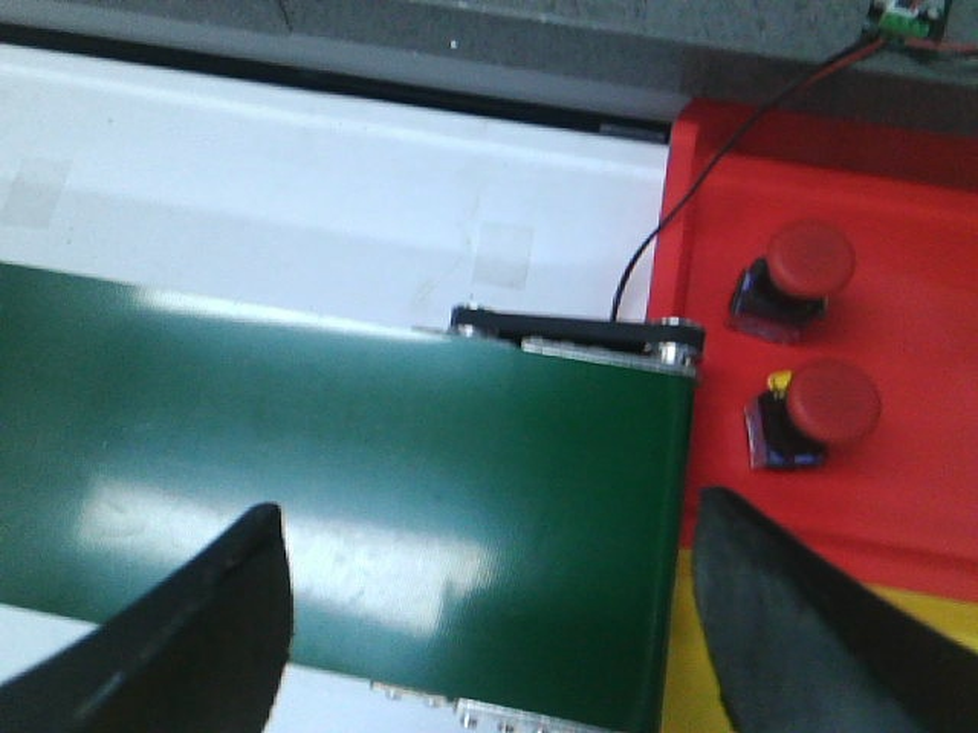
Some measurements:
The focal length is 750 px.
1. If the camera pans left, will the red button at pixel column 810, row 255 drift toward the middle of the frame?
no
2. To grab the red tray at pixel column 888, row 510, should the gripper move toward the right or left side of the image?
right
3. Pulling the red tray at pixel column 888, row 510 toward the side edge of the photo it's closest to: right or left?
right
